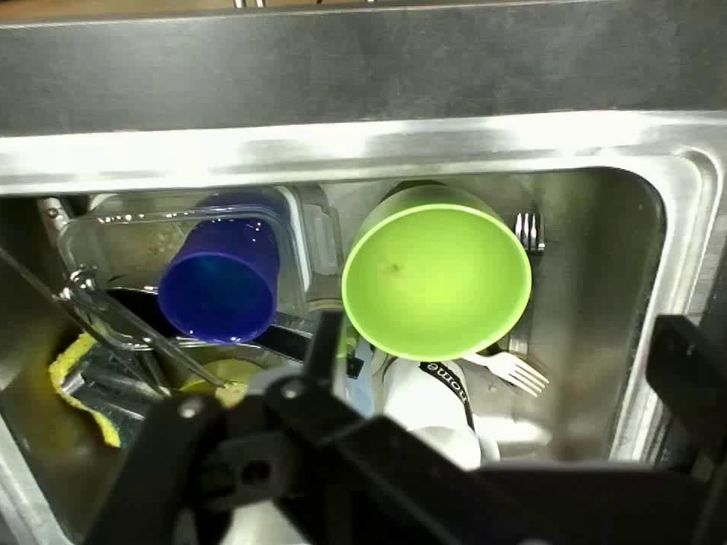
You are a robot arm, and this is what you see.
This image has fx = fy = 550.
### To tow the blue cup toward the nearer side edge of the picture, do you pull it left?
yes

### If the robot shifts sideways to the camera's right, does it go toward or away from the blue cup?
away from

